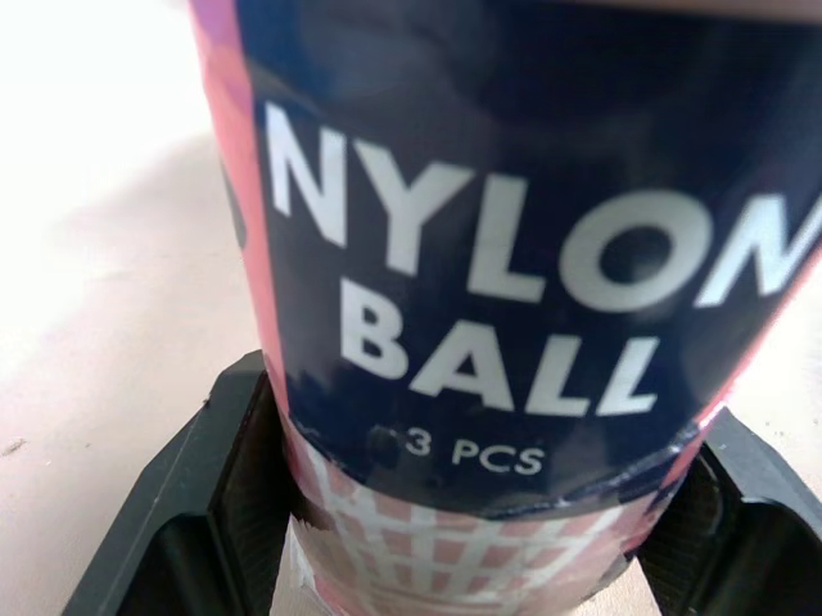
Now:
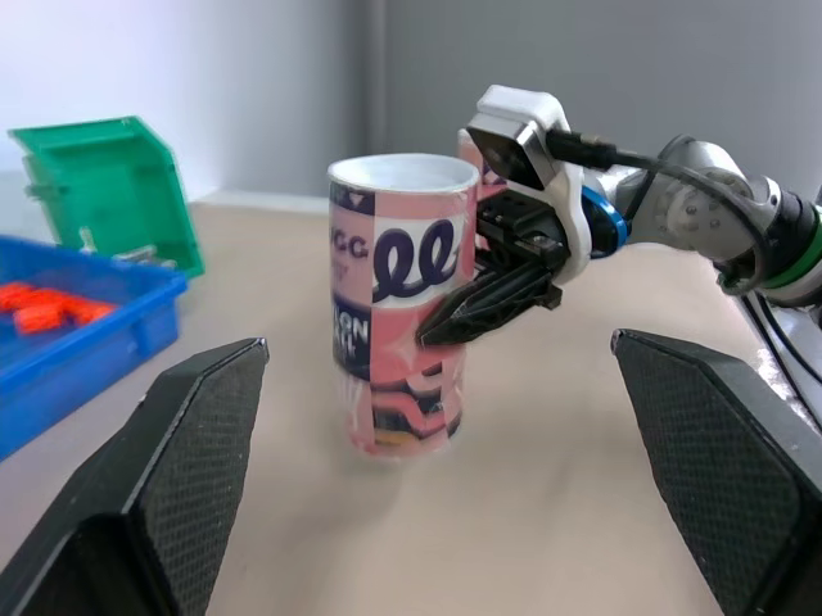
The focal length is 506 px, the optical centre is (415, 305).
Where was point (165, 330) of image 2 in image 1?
out of view
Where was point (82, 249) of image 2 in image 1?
out of view
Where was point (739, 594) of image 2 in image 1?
on the gripper
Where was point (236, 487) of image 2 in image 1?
on the gripper
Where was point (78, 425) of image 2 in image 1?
out of view
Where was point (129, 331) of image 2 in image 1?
out of view
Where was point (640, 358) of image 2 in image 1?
on the gripper
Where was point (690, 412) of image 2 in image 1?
on the gripper
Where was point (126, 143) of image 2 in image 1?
out of view
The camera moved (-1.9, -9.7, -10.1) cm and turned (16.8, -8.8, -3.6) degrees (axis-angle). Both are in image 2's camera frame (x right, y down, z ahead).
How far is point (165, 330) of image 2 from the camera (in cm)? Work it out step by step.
In image 1: out of view, so can't triangulate
Estimated depth ≈ 44.3 cm
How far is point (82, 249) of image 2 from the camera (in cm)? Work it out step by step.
In image 1: out of view, so can't triangulate
Estimated depth ≈ 50.8 cm
